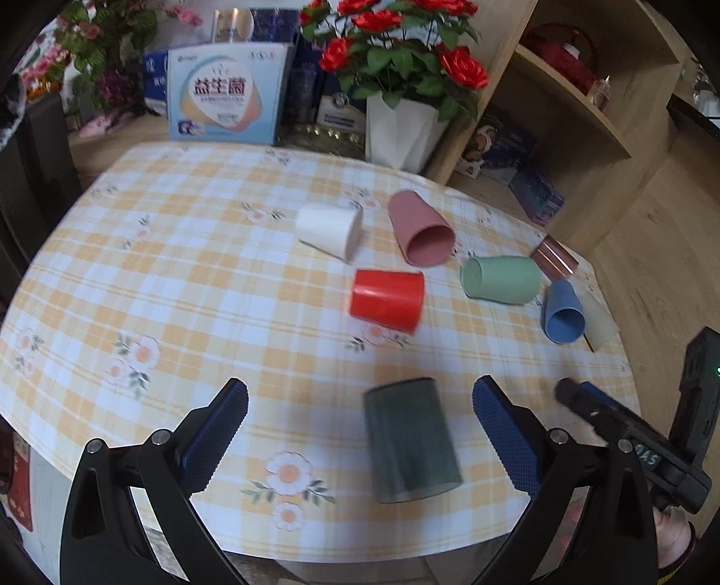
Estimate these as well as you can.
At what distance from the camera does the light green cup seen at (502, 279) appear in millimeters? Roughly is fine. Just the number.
327
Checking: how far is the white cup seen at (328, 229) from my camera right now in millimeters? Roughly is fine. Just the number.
294
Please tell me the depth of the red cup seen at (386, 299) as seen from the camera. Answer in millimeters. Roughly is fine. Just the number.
256
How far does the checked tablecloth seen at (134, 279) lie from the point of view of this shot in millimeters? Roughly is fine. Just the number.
240
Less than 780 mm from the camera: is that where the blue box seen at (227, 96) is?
yes
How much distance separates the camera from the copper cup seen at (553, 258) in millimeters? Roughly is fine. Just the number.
440
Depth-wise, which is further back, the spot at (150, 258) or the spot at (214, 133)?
spot at (214, 133)
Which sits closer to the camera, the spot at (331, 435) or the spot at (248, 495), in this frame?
spot at (248, 495)
